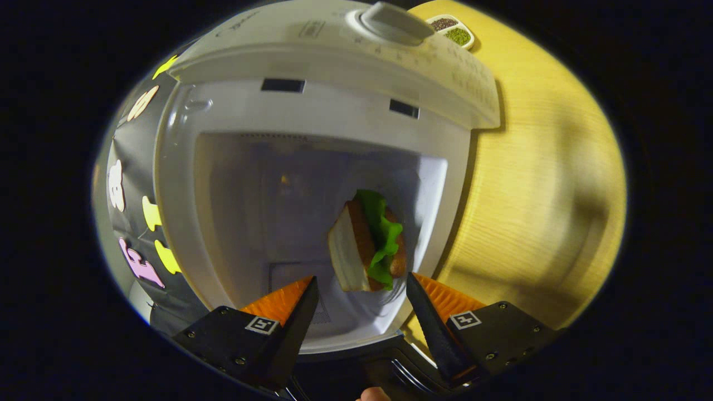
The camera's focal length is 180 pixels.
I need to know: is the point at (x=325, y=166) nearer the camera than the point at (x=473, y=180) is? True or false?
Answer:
False
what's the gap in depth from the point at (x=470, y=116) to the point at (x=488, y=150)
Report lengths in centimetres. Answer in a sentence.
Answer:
The distance from the camera to the point at (x=488, y=150) exceeds that to the point at (x=470, y=116) by 3.3 centimeters.
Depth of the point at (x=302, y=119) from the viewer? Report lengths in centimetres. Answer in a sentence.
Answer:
The estimated depth of the point at (x=302, y=119) from the camera is 7.9 centimeters.
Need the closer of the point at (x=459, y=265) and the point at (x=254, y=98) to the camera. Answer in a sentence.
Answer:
Between the point at (x=459, y=265) and the point at (x=254, y=98), the one closer to the camera is the point at (x=254, y=98).
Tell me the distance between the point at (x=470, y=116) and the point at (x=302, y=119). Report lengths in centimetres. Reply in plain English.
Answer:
Straight-line distance, the point at (x=470, y=116) to the point at (x=302, y=119): 12.0 centimeters.
